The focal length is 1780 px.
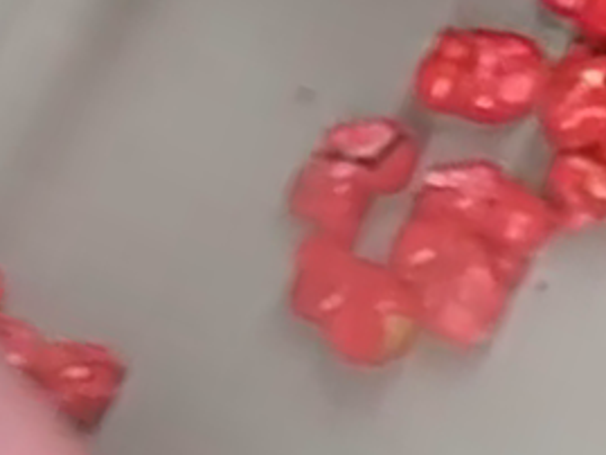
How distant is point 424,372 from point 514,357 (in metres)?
0.01

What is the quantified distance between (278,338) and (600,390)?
4.9cm

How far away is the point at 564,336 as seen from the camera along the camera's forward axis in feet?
0.89

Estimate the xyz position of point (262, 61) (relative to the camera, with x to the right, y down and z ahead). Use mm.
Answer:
(-6, -26, 280)

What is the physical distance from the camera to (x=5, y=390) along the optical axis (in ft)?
0.70

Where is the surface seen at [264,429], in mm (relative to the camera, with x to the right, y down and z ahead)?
(-6, 30, 270)

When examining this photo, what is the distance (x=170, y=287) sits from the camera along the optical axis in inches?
10.78

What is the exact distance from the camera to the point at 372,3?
0.914 ft

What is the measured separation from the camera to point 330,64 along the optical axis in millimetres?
279

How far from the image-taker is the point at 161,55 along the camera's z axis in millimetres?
281

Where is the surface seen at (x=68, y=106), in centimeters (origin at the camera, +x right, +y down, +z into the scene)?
(-3.7, -1.9, 28.0)

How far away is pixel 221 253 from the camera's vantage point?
0.28 metres

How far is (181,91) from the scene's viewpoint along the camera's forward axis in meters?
0.28

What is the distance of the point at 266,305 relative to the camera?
273 millimetres
